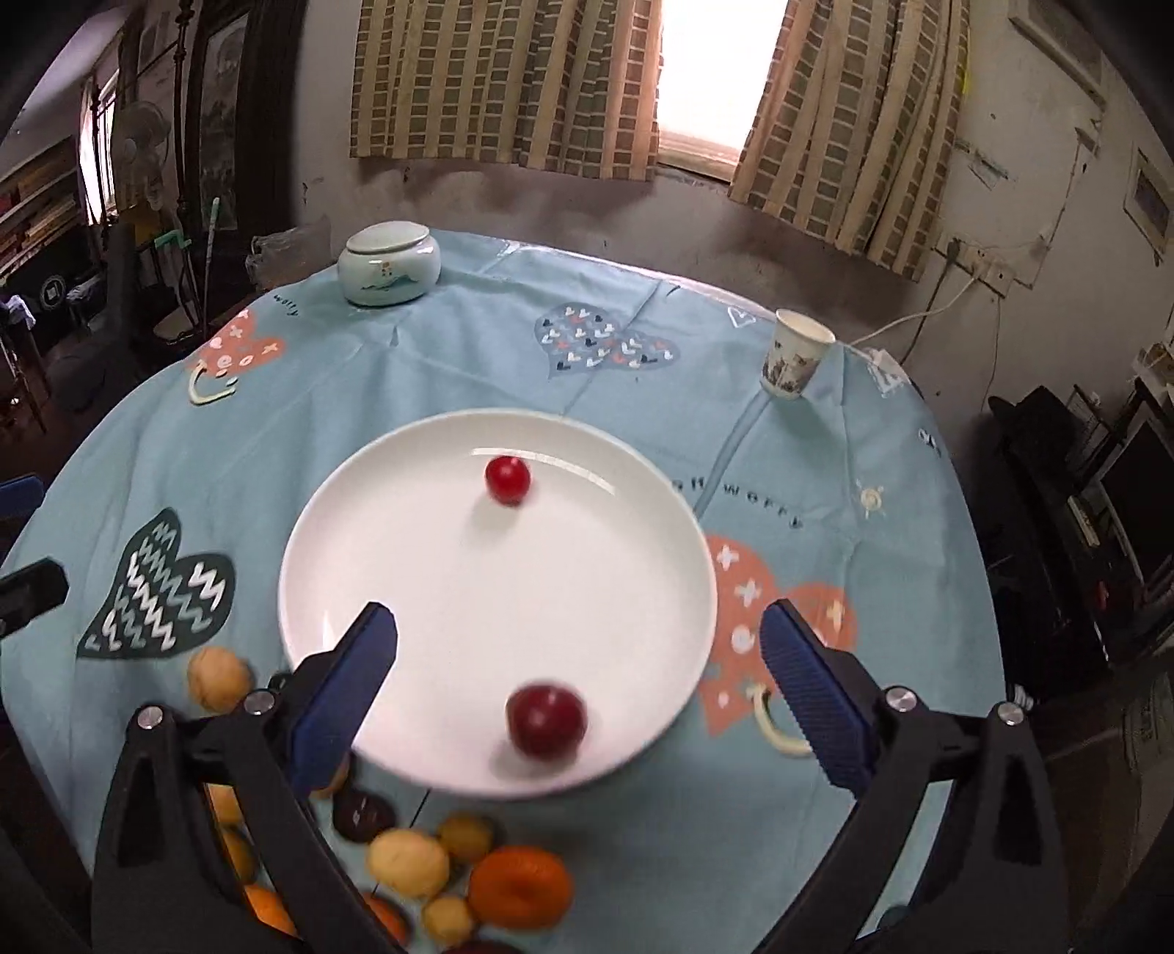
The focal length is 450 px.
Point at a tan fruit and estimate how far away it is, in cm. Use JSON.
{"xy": [467, 836], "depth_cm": 15.4}
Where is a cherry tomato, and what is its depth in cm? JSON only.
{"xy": [507, 475], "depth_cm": 29.6}
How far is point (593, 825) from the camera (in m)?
0.181
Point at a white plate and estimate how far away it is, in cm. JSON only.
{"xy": [588, 588], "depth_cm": 27.3}
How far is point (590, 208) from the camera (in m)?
1.004
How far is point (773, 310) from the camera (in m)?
1.023
